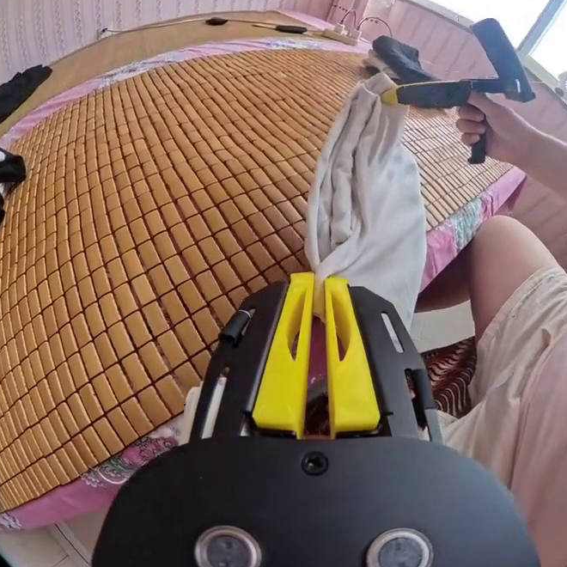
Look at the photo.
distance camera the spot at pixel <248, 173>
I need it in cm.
39.6 cm.

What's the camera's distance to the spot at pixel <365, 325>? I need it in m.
0.088 m.

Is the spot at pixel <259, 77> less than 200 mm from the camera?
Nope.

